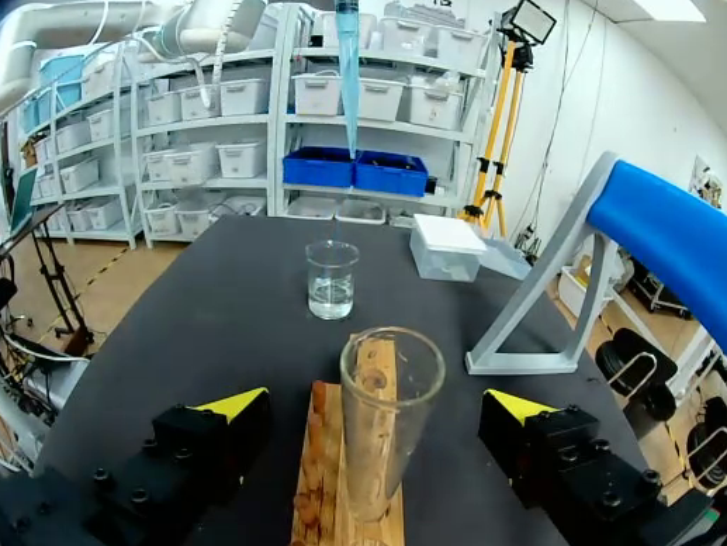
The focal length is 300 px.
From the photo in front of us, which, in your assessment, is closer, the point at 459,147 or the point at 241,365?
the point at 241,365

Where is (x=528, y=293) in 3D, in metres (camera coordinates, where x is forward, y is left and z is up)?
(0.256, -0.159, -0.018)

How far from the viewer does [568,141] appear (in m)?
1.90

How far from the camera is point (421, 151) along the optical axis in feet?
6.80

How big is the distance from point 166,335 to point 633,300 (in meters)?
3.37

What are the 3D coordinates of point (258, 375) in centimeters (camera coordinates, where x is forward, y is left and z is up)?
(28.8, 11.3, -10.6)

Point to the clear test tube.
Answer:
(388, 427)

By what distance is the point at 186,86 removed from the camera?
1.74 meters

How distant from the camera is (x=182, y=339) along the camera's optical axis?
0.31 meters

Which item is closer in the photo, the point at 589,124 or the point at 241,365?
the point at 241,365

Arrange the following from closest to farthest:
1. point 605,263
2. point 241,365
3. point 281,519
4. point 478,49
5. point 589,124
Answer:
point 281,519 < point 605,263 < point 241,365 < point 478,49 < point 589,124

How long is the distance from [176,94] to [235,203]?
94.5 centimetres

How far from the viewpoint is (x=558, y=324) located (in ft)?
1.32

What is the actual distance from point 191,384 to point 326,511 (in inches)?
7.49

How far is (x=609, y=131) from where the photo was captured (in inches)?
69.63

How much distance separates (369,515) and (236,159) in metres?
1.95

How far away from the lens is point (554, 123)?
182.5 cm

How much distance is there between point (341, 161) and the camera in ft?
6.41
